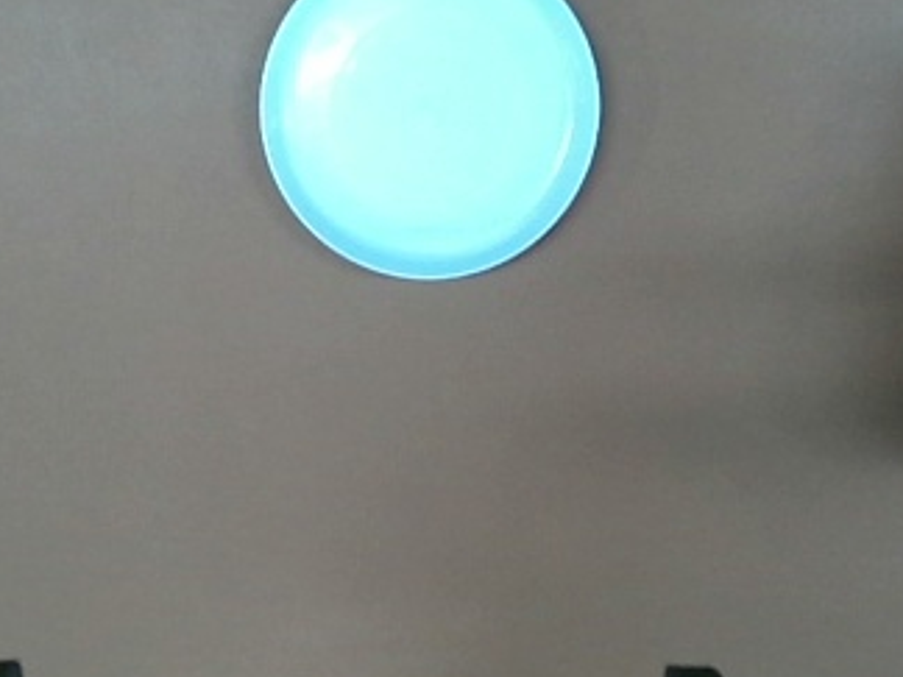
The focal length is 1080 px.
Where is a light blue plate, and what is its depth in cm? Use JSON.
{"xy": [430, 98], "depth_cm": 60.0}
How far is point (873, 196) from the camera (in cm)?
60.2
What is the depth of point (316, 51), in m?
0.593
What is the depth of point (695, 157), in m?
0.603
